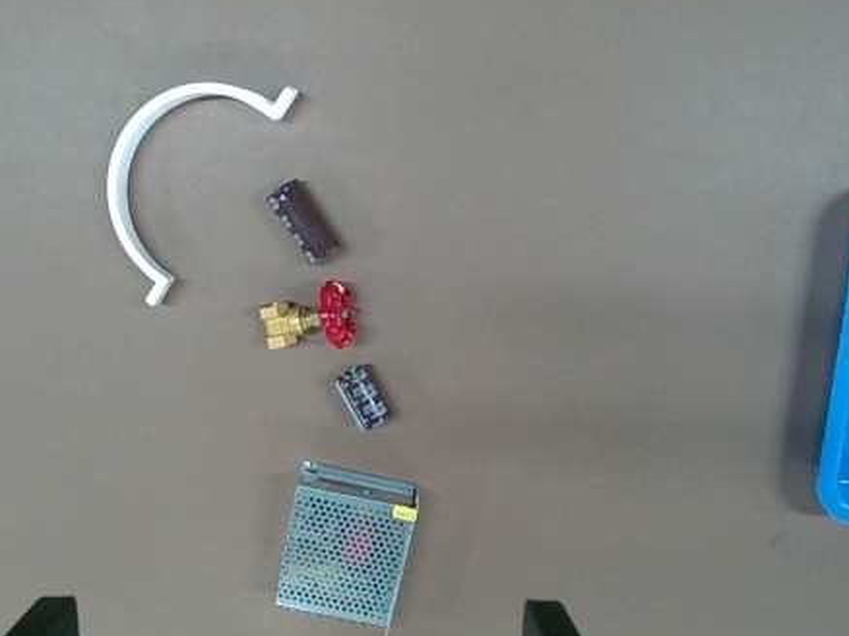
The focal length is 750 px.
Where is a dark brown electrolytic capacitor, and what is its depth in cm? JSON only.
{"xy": [291, 202], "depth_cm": 56.5}
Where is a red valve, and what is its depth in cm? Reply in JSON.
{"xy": [338, 311], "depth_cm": 56.6}
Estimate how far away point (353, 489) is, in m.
0.616
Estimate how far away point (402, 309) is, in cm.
60.5
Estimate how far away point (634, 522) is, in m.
0.632
